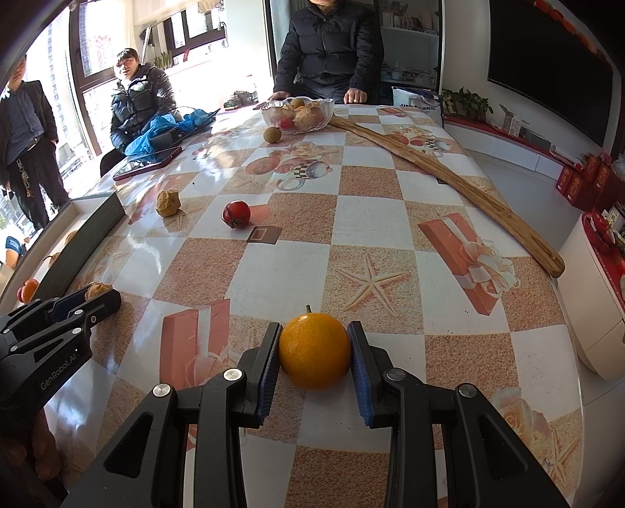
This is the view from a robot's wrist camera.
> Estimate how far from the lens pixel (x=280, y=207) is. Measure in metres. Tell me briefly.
The camera is separated from pixel (x=280, y=207) by 0.208 m.
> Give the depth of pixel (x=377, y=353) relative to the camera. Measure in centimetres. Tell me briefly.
The depth of pixel (x=377, y=353) is 9.0 cm.
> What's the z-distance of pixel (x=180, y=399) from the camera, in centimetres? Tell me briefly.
Measured from the camera, pixel (x=180, y=399) is 6.3 cm away.
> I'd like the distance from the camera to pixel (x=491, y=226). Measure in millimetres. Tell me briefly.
From where the picture was taken, pixel (x=491, y=226) is about 176 mm away.
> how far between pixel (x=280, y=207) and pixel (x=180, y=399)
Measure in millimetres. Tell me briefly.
Pixel (x=280, y=207) and pixel (x=180, y=399) are 175 mm apart.
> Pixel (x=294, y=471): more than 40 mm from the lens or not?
yes
